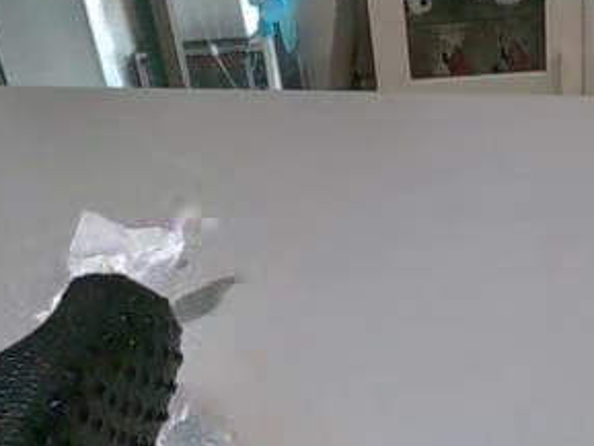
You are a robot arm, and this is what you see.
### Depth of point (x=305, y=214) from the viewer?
The camera is separated from point (x=305, y=214) by 51.7 centimeters.

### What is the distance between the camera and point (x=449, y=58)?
From the lens, point (x=449, y=58) is about 127.3 centimeters away.

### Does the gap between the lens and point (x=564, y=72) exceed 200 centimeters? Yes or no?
No

